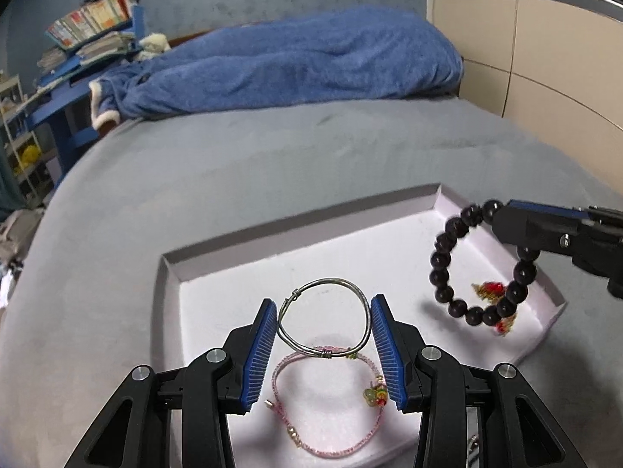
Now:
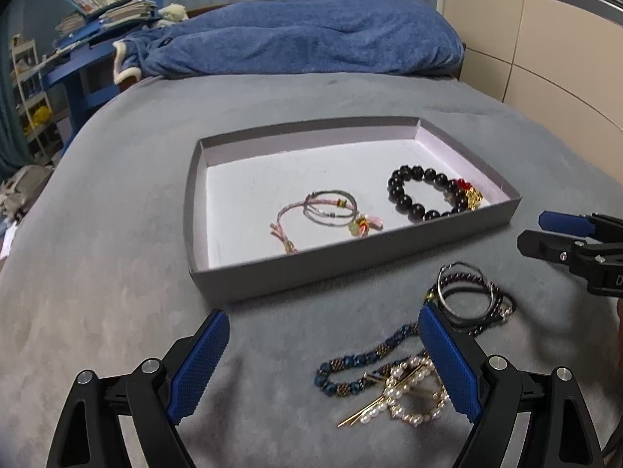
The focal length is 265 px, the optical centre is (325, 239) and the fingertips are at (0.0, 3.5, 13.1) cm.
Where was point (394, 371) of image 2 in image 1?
out of view
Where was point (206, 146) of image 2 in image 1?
[174, 262]
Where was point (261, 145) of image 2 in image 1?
[243, 252]
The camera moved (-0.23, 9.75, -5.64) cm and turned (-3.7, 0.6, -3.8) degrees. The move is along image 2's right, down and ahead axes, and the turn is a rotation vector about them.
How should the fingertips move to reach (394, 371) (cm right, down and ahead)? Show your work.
Match in image 1: out of view, so can't triangulate
Depth by eye ~ 12.4 cm
Right of the camera ~ 3.7 cm
Down from the camera ~ 7.0 cm
From the fingertips = (right, down, depth) - fingertips = (3.7, 7.0, 12.4) - (0.0, 3.5, 13.1) = (3.7, 3.5, -0.7) cm
Is that point where the fingertips would close? no
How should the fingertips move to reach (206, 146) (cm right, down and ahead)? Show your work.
Match in image 1: (174, 262)
Lens distortion: too large to triangulate
Depth by eye ~ 25.6 cm
Right of the camera ~ -12.9 cm
Down from the camera ~ -10.1 cm
From the fingertips = (right, down, depth) - fingertips = (-12.9, -10.1, 25.6) - (0.0, 3.5, 13.1) = (-12.9, -13.6, 12.5) cm
Is that point where the fingertips would close? no
